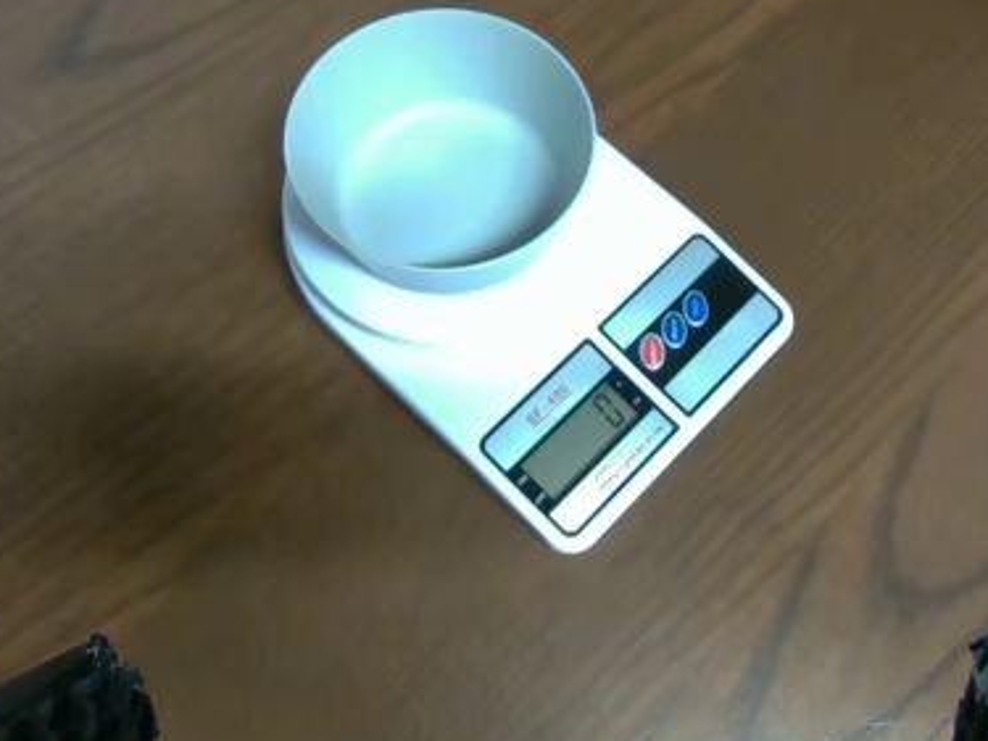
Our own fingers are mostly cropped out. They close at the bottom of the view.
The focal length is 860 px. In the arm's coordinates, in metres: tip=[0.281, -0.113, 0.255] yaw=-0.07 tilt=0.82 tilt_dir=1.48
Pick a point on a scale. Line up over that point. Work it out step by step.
Scale: at (565, 367)
Where the gripper would land: (538, 720)
Offset right in the image ~ 0.008 m
Offset up in the image ~ 0.141 m
Image right, in the arm's axes = (cos(yaw), sin(yaw)) = (cos(-0.07), sin(-0.07)) = (0.998, -0.070)
Image up, in the arm's axes = (-sin(yaw), cos(yaw)) = (0.070, 0.998)
Move = offset right * image right + offset up * image up = 0.008 * (0.998, -0.070) + 0.141 * (0.070, 0.998) = (0.018, 0.140) m
New position = tip + move = (0.281, -0.113) + (0.018, 0.140) = (0.299, 0.027) m
Distance to move = sqrt(0.018**2 + 0.140**2) = 0.141 m
Lined up before moving (within 0.02 m)? 0.141 >= 0.02, so no
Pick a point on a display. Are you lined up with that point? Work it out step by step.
Display: at (607, 415)
Where the gripper would land: (538, 720)
Offset right in the image ~ 0.027 m
Offset up in the image ~ 0.122 m
Image right, in the arm's axes = (cos(yaw), sin(yaw)) = (cos(-0.07), sin(-0.07)) = (0.998, -0.070)
Image up, in the arm's axes = (-sin(yaw), cos(yaw)) = (0.070, 0.998)
Move = offset right * image right + offset up * image up = 0.027 * (0.998, -0.070) + 0.122 * (0.070, 0.998) = (0.035, 0.120) m
New position = tip + move = (0.281, -0.113) + (0.035, 0.120) = (0.316, 0.007) m
Distance to move = sqrt(0.035**2 + 0.120**2) = 0.125 m
Lined up (within 0.02 m)? 0.125 >= 0.02, so no
